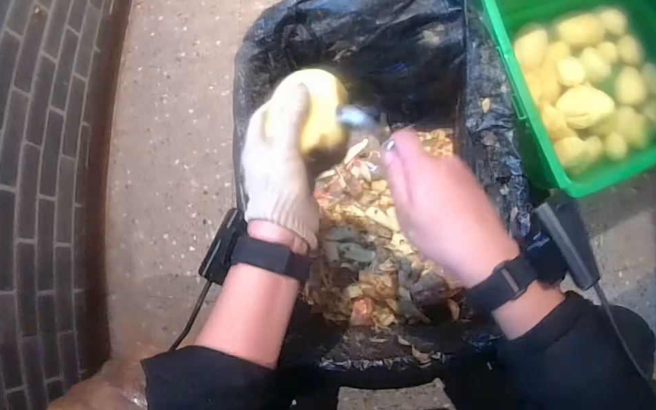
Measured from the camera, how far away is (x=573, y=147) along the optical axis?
0.678 metres

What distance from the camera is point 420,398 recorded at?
79.8 centimetres

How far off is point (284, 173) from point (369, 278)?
36.5 cm

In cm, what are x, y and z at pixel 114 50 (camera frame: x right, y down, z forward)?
(-56.8, -38.5, 94.8)

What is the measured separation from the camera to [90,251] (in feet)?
2.823

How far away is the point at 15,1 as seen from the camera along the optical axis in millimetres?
572

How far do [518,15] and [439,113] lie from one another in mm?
265

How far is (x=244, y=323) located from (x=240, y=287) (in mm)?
29

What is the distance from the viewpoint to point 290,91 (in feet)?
1.079

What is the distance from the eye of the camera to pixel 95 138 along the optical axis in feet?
3.013

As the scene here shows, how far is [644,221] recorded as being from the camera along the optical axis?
0.734 meters

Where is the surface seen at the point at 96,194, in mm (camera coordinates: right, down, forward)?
(-562, -8, 913)

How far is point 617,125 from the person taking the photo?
2.194 ft

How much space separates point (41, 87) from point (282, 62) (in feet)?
1.738

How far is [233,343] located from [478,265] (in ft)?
0.630

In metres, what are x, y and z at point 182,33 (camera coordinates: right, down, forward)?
(-0.378, -0.427, 0.967)

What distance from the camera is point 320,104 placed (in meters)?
0.338
